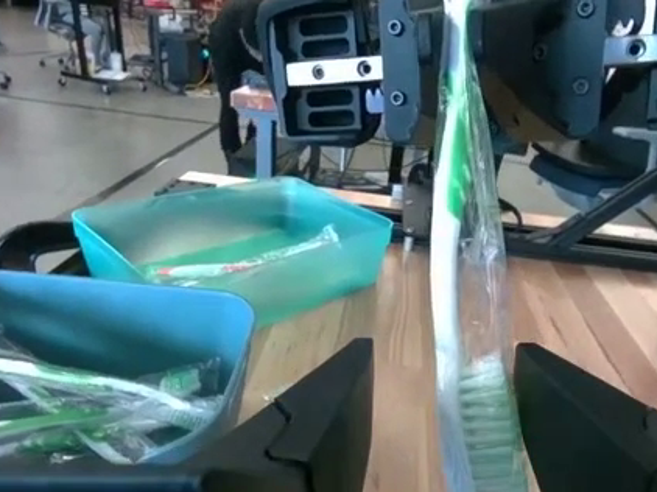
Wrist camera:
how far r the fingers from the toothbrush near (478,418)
0.013 m
